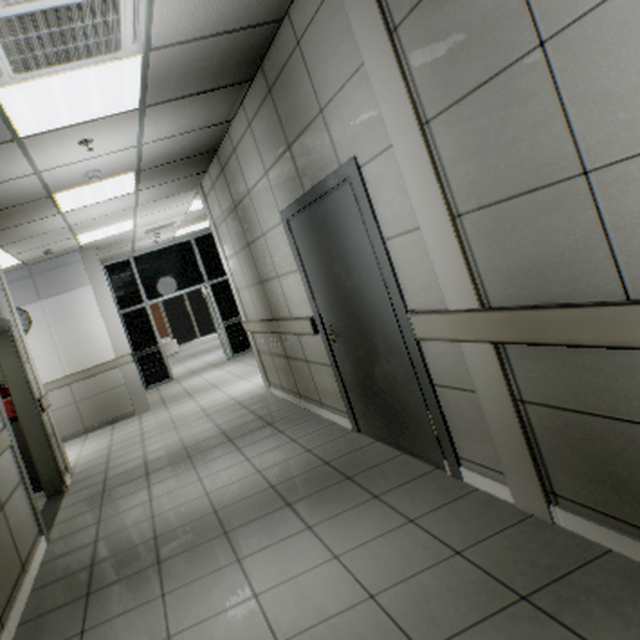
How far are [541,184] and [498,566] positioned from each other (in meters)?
1.77

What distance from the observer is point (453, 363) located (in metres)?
3.50

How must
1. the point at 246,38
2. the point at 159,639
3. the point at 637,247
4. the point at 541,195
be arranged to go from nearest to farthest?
1. the point at 637,247
2. the point at 541,195
3. the point at 159,639
4. the point at 246,38

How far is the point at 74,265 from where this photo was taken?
34.1ft

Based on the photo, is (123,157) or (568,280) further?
(123,157)

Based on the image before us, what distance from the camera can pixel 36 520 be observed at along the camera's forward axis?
5.09m

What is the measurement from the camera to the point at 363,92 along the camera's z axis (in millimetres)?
3311

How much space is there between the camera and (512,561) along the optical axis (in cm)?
289

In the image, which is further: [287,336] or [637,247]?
[287,336]

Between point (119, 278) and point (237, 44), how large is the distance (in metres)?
10.8

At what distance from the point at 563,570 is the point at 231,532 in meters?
2.27

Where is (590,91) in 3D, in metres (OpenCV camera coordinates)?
(0.90, -0.78, 2.00)

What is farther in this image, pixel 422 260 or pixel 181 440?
pixel 181 440

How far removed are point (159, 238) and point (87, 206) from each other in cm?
557

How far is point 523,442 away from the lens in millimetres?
3076

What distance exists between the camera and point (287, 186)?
501 cm

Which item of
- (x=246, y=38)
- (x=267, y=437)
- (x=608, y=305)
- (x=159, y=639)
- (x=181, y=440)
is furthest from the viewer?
(x=181, y=440)

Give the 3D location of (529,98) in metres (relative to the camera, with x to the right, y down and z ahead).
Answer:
(0.78, -0.85, 2.25)

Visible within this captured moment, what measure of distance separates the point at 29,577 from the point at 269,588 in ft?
7.36

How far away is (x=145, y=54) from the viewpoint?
11.9ft

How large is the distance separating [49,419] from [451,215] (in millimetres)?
6200

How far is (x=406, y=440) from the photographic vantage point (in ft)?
14.9

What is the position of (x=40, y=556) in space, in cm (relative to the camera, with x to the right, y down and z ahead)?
(-239, 199, 479)
